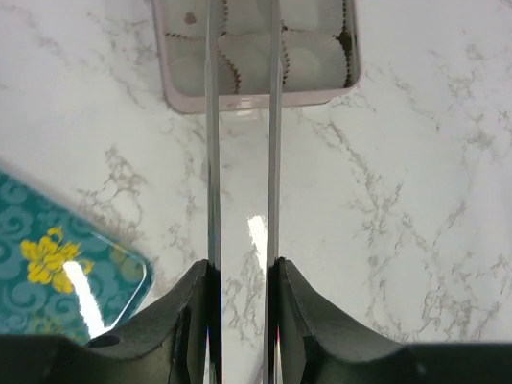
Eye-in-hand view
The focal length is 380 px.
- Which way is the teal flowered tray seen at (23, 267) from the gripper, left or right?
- The answer is left.
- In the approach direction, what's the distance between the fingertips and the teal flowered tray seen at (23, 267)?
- The teal flowered tray seen at (23, 267) is 0.10 m ahead.
